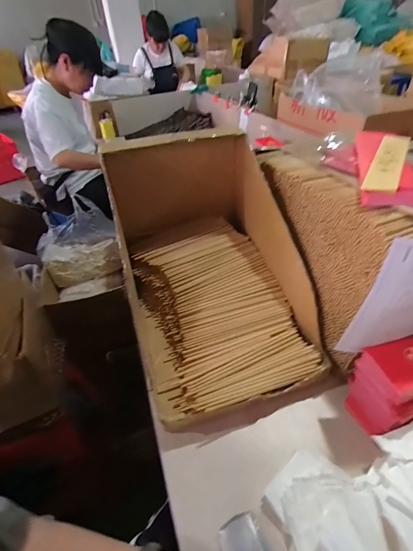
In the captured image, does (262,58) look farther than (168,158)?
Yes

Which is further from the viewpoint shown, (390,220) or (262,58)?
(262,58)

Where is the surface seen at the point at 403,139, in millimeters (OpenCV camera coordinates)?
(389, -269, 610)

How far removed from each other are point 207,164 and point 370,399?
23.12 inches

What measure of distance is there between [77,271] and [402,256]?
0.997 meters

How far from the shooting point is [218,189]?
79.2 centimetres

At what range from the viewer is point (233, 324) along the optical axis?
63.1 centimetres

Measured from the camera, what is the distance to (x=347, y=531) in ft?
1.300

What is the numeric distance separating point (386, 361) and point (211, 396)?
28.3 centimetres

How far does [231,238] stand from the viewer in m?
0.771

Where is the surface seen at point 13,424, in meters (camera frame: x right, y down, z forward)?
(-0.416, 0.322, 0.666)

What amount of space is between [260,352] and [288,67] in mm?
2098

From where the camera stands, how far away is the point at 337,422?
2.034ft

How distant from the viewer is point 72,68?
1246 millimetres

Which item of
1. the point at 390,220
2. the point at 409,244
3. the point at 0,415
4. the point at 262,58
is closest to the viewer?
the point at 409,244

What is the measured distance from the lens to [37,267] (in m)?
1.209

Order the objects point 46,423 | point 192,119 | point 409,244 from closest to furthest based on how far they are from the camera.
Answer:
point 409,244
point 46,423
point 192,119

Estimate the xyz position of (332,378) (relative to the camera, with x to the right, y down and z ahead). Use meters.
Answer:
(0.233, 0.190, 0.571)

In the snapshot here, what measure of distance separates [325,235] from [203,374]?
333mm

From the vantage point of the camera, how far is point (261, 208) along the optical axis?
71.3 centimetres

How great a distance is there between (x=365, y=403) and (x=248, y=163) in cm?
51.5

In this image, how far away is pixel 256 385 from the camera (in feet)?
1.771

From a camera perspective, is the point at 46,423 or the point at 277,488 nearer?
the point at 277,488
